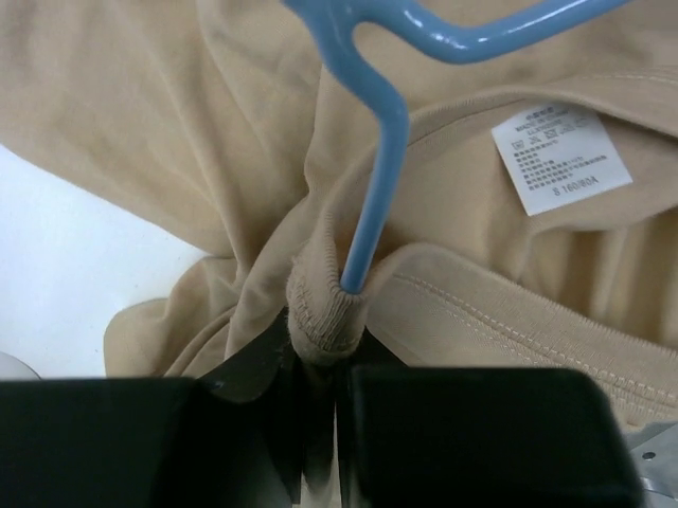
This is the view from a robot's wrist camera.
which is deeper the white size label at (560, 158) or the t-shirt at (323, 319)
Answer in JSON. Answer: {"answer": "white size label"}
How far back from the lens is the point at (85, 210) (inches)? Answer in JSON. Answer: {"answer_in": 7.3}
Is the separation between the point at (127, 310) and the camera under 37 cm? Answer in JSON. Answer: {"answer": true}
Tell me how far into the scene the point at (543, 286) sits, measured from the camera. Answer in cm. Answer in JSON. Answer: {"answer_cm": 18.8}
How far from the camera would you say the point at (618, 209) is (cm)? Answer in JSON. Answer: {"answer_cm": 16.8}
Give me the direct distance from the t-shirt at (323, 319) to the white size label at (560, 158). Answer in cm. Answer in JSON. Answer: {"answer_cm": 13.2}
